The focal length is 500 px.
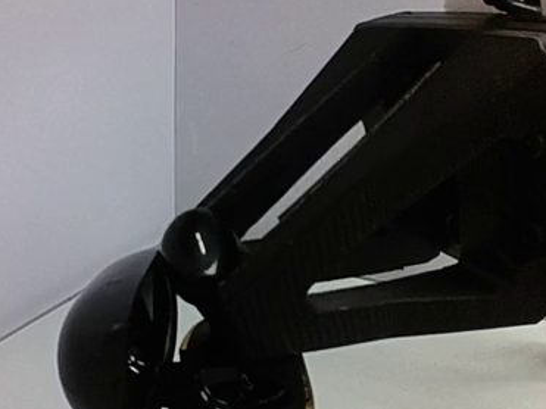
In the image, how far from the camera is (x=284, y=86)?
2.807 ft

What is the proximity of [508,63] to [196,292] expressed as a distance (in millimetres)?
72

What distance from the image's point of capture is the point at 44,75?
0.631m

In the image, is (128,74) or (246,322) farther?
(128,74)

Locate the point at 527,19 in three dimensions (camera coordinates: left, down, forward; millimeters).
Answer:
(-59, -43, 101)

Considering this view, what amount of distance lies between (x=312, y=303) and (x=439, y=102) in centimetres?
4.3

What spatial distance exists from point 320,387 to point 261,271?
20.80 inches

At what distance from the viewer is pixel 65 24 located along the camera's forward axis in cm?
64.3

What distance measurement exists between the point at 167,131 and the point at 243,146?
0.503 ft

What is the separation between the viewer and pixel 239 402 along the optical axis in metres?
0.079

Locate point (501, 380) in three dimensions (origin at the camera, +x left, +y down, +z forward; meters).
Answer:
(-0.299, 0.224, 0.577)

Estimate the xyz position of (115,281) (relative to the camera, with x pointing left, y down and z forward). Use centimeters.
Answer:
(2.9, 1.4, 8.8)

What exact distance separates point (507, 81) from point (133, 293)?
3.05 inches

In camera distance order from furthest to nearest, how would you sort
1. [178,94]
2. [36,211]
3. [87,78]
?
[178,94] → [87,78] → [36,211]

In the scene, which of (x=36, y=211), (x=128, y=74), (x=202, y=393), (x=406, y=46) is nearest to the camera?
(x=202, y=393)

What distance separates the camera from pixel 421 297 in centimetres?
9.6

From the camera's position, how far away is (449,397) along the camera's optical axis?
1.795 feet

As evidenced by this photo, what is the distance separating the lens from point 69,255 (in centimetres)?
74.7

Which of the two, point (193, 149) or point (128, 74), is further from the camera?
point (193, 149)

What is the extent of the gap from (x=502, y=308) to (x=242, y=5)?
82.9 cm

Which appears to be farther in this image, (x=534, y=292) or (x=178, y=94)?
(x=178, y=94)

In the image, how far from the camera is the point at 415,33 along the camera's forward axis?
109mm

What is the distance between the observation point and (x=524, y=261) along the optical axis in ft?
0.324
